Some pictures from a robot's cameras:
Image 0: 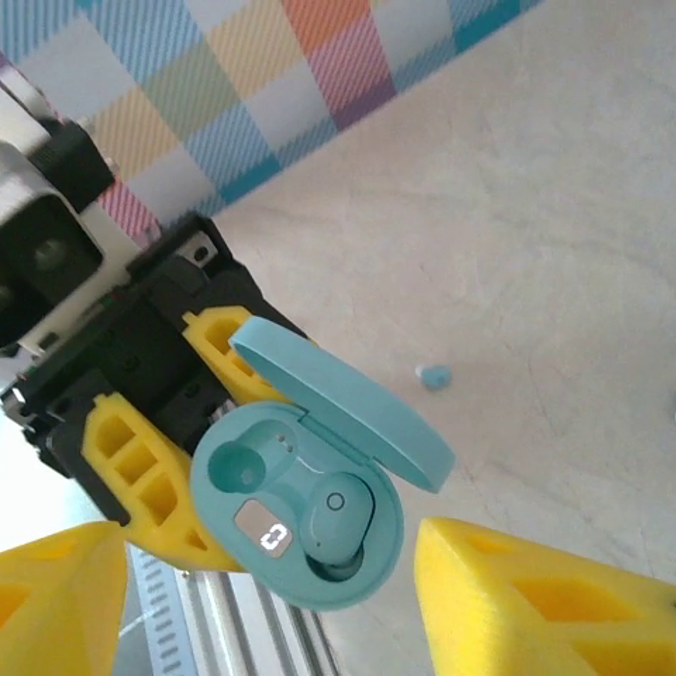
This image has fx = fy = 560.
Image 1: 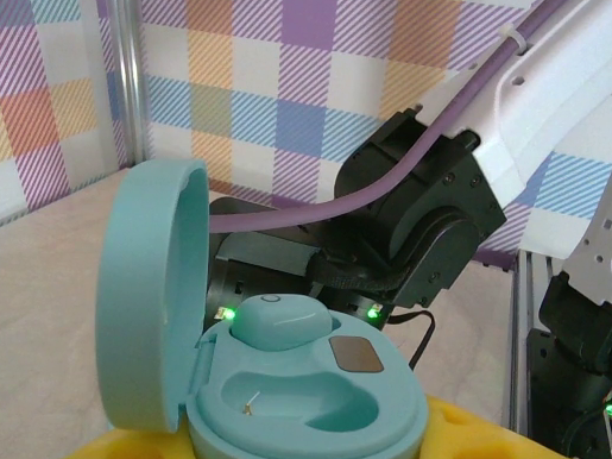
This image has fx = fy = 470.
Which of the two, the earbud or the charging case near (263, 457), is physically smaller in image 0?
The earbud
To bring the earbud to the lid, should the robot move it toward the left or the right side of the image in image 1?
Left
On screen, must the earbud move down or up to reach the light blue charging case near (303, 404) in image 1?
Down
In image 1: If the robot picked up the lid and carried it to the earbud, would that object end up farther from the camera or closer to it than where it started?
Farther
